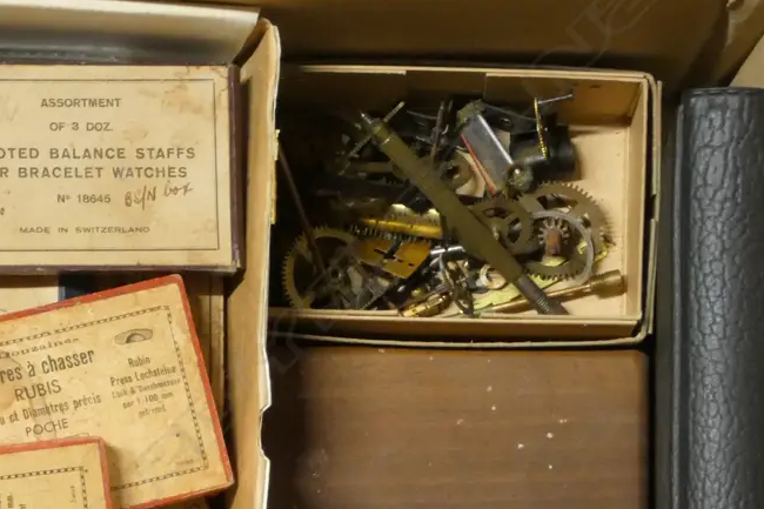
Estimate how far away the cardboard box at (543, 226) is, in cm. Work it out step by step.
Endpoints: (279, 207), (655, 207)
True span ≈ 13.9 cm
Apparent span = 655 - 279 = 376 px
Focal length ≈ 3520 px
Distance from the camera = focal length * true span / apparent span = 3520 * 13.9 / 376 = 130.1 cm
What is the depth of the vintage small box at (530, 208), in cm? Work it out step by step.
Endpoints: (280, 203), (655, 203)
True span ≈ 13.9 cm
Apparent span = 655 - 280 = 375 px
Distance from the camera = focal length * true span / apparent span = 3520 * 13.9 / 375 = 130.5 cm
